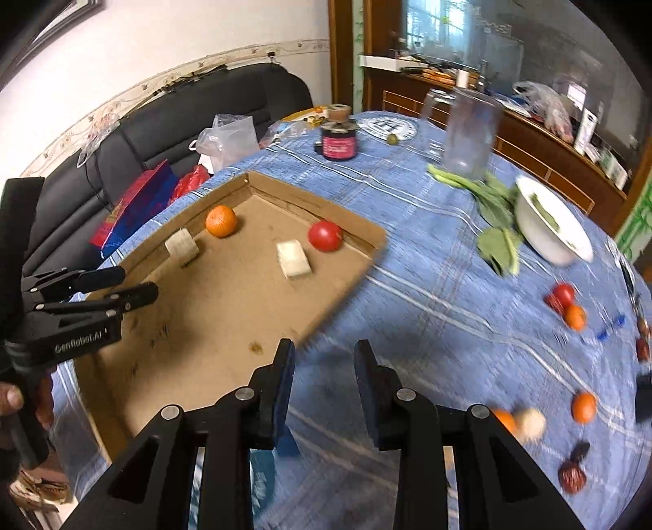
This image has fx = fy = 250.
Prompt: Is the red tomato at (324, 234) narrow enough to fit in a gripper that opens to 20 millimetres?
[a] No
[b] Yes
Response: [a] No

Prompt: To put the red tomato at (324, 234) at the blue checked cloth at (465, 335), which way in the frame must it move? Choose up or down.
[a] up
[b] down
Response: [b] down

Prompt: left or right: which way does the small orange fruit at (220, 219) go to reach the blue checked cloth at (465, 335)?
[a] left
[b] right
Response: [b] right

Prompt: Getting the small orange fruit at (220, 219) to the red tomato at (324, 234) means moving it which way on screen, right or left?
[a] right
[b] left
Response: [a] right

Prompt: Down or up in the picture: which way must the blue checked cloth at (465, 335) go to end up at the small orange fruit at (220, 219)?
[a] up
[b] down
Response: [a] up

